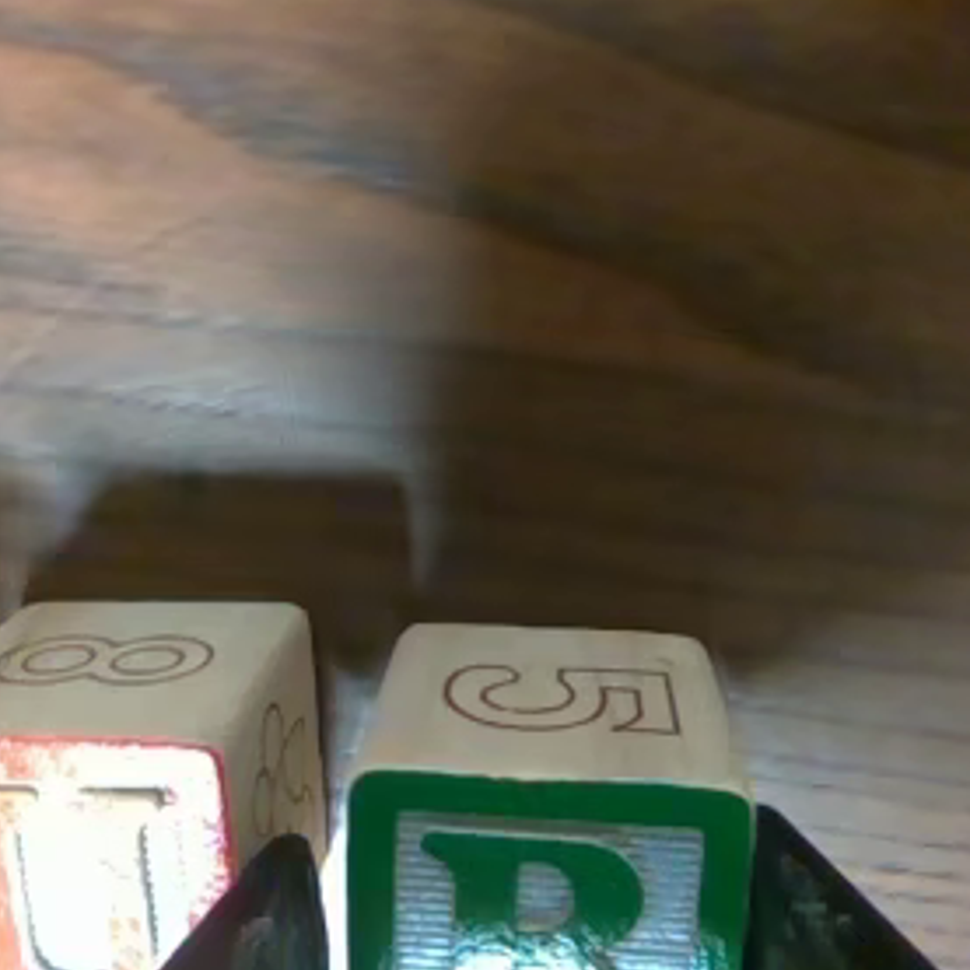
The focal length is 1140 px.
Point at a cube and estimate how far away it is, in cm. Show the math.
Location: (548, 793)
Endpoints: (347, 858), (742, 882)
Span in the image = √((742 − 347)² + (882 − 858)²) = 396 px
True span ≈ 2.9 cm
Depth = focal length × true span ÷ span in the image = 1140 × 2.9 ÷ 396 = 8.3 cm
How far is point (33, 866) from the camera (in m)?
0.087
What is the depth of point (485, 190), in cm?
10.1
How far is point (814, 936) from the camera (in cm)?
7.2
